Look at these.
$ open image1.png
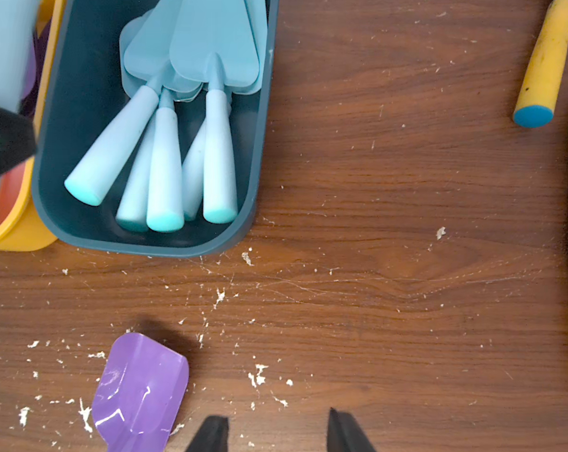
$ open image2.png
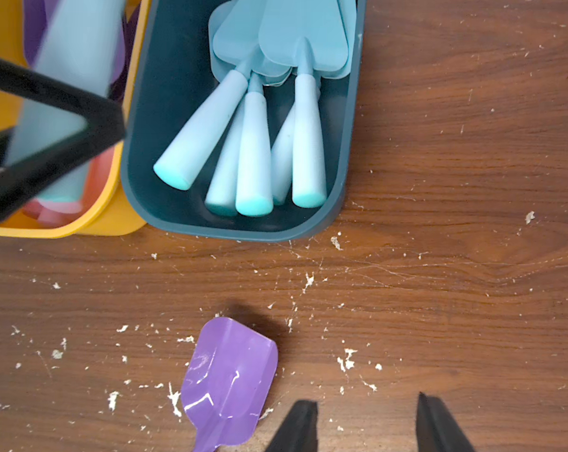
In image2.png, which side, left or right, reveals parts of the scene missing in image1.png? Left.
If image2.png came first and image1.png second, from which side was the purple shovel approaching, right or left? Right.
